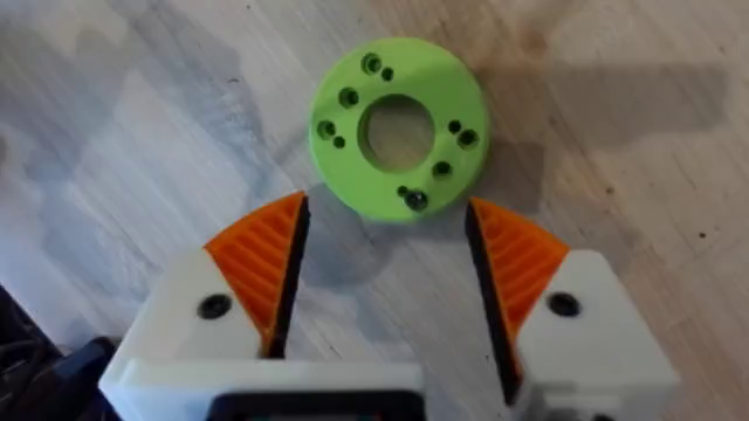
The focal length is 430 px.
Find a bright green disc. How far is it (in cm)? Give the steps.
Location: (451, 98)
Edge pixels: (399, 38), (399, 221)
Apparent span = 221 − 38 = 183 px
Real span ≈ 8.7 cm
Distance from the camera = focal length × real span / apparent span = 430 × 8.7 / 183 = 20.4 cm
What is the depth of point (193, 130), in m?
0.244
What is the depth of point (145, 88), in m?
0.242
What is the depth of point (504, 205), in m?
0.224
